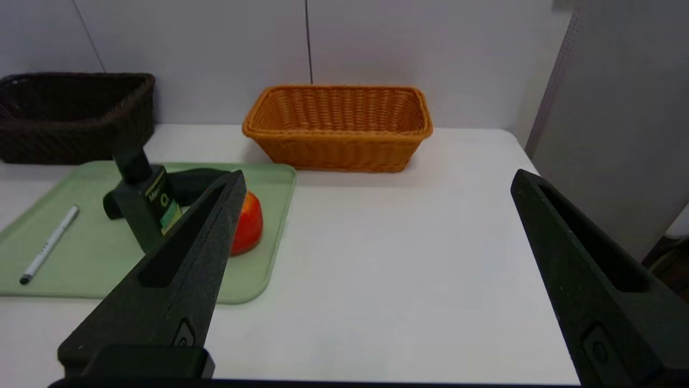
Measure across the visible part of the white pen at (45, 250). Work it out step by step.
True size ~ 12.7 cm
Endpoints: (21, 284), (77, 206)
Size in the image = sqrt((77 - 21)**2 + (284 - 206)**2) = 96 px
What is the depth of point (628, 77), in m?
0.749
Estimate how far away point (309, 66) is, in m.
0.647
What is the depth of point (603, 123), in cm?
83.0
